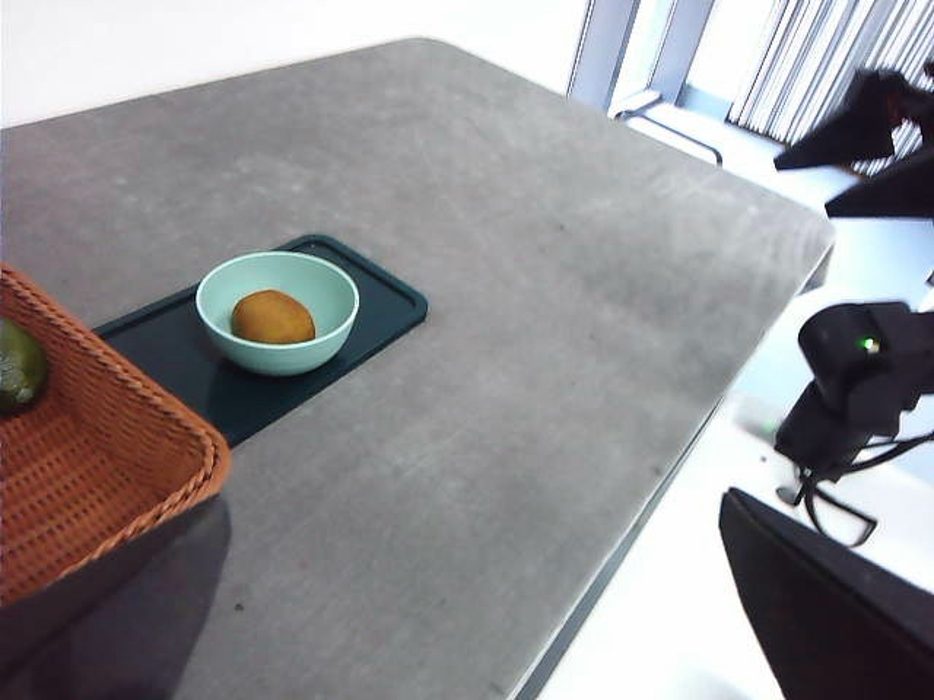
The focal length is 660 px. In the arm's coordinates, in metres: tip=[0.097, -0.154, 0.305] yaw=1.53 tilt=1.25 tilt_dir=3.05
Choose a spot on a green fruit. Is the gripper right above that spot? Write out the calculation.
Green fruit: at (24, 368)
Spot straight below the gripper: below the image
Gap right in the image: about -0.267 m
Gap up in the image: about 0.251 m
Image right, in the arm's axes = (cos(yaw), sin(yaw)) = (cos(1.53), sin(1.53)) = (0.041, 0.999)
Image up, in the arm's axes = (-sin(yaw), cos(yaw)) = (-0.999, 0.041)
Move = gap right * image right + gap up * image up = -0.267 * (0.041, 0.999) + 0.251 * (-0.999, 0.041) = (-0.262, -0.256) m
New position = tip + move = (0.097, -0.154) + (-0.262, -0.256) = (-0.165, -0.410) m
Length of the move = sqrt((-0.262)^2 + (-0.256)^2) = 0.366 m
Lined up (within 0.02 m)? 0.366 >= 0.02, so no
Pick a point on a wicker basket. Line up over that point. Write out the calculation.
Wicker basket: at (108, 458)
Spot straight below the gripper: below the image
Gap right in the image: about -0.211 m
Gap up in the image: about 0.222 m
Image right, in the arm's axes = (cos(yaw), sin(yaw)) = (cos(1.53), sin(1.53)) = (0.041, 0.999)
Image up, in the arm's axes = (-sin(yaw), cos(yaw)) = (-0.999, 0.041)
Move = gap right * image right + gap up * image up = -0.211 * (0.041, 0.999) + 0.222 * (-0.999, 0.041) = (-0.230, -0.202) m
New position = tip + move = (0.097, -0.154) + (-0.230, -0.202) = (-0.133, -0.356) m
Length of the move = sqrt((-0.230)^2 + (-0.202)^2) = 0.306 m
Lined up to begin with (within 0.02 m)? 0.306 >= 0.02, so no
